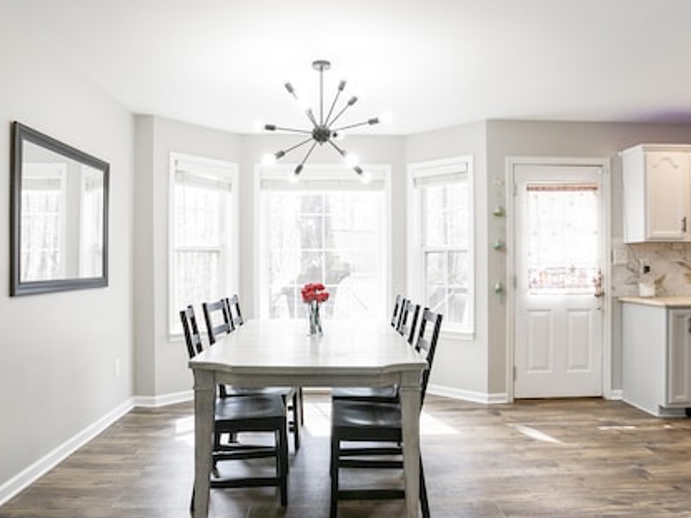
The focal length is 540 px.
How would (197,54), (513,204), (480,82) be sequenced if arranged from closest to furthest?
(197,54)
(480,82)
(513,204)

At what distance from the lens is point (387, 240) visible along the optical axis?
5114 mm

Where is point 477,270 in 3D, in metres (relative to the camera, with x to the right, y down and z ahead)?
(1.14, 0.10, 4.73)

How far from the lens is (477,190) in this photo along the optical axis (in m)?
4.74

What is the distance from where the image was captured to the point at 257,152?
5.07 meters

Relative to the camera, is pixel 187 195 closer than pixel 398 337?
No

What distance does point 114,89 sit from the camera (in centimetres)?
379

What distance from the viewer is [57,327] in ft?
10.6

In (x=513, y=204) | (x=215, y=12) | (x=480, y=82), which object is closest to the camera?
(x=215, y=12)

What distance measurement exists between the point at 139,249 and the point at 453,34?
2.99m

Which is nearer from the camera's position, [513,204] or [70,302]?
[70,302]

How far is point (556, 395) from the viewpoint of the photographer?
15.6 ft

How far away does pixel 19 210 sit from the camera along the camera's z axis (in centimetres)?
280

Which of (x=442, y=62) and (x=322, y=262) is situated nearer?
(x=442, y=62)

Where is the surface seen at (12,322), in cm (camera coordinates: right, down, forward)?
(-171, 32, 277)

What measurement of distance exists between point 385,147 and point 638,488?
3401 mm

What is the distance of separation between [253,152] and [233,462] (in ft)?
9.36

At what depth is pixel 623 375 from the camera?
4.74 metres

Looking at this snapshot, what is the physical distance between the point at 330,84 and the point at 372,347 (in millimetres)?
1827

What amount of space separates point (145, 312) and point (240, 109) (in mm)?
1828

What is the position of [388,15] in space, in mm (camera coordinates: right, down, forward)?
(211, -1191, 2645)

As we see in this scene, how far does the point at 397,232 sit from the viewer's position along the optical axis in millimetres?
5122

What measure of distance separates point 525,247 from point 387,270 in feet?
4.09
